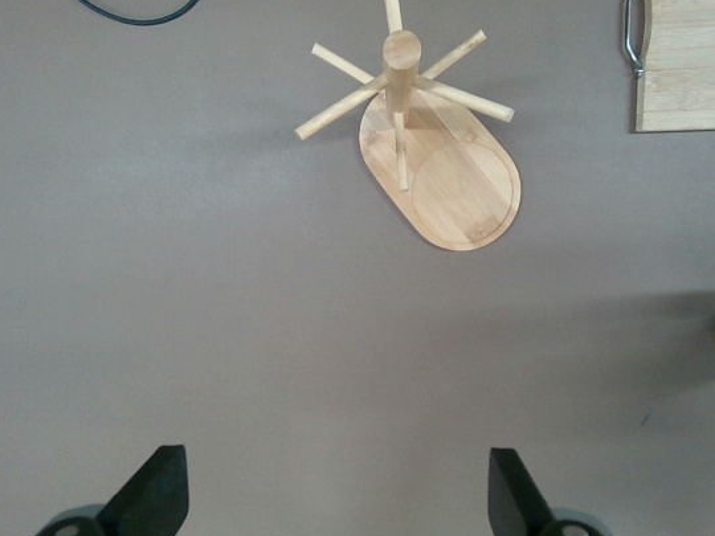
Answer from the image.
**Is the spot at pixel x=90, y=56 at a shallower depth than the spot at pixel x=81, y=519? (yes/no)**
no

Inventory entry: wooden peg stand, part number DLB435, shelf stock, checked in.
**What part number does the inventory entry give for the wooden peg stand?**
DLB435

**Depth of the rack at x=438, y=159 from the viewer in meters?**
0.604 metres

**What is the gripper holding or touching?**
Nothing

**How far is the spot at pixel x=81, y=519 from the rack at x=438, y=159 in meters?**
0.548 metres

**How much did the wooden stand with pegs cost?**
The photo doesn't show its price, so I can't tell.

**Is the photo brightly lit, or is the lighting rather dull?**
Rather dull, with soft shadows

